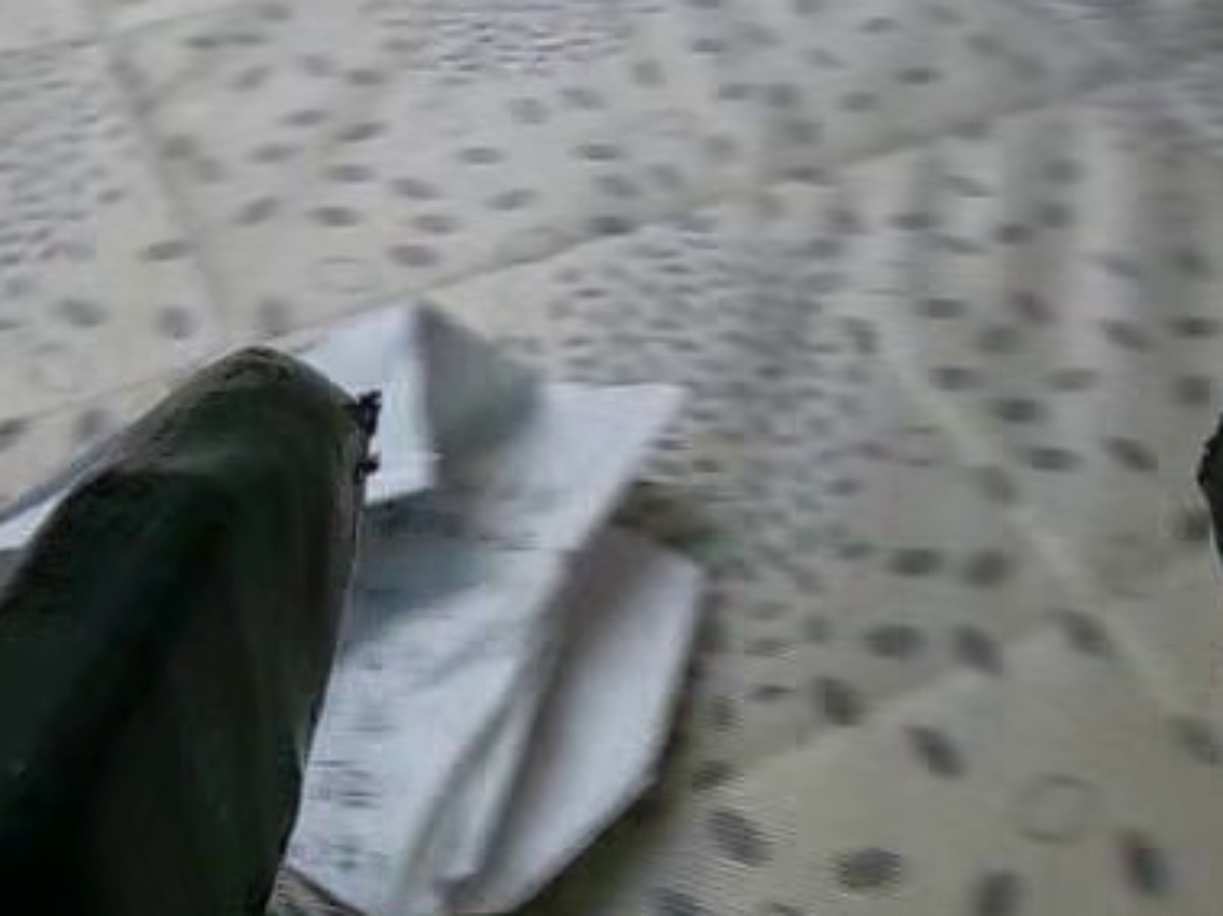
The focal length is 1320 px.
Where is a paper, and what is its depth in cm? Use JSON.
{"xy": [470, 610], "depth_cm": 16.9}
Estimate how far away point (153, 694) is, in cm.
6.3
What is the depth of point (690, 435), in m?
0.218
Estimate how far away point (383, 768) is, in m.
0.162
